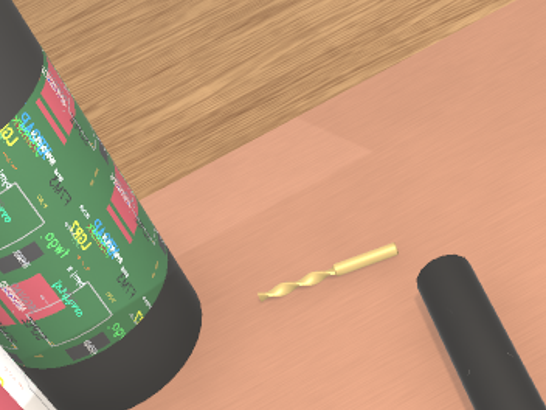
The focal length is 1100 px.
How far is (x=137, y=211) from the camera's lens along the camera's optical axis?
0.476 metres

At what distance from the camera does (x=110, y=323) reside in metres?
0.466

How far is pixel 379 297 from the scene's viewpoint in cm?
49.1

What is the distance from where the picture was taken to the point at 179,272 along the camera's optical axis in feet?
1.671

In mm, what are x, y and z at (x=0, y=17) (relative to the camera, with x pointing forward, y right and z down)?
(397, -96, -66)

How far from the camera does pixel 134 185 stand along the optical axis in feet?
5.936

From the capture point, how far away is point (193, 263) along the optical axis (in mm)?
550

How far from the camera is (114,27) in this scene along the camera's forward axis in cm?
217.8

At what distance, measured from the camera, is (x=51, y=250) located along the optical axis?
434 mm

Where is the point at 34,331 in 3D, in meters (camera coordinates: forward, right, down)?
(0.457, -0.098, 0.052)

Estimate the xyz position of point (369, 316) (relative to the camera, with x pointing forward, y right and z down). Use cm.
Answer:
(48.6, 4.3, 4.9)

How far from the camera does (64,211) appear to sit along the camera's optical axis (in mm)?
431
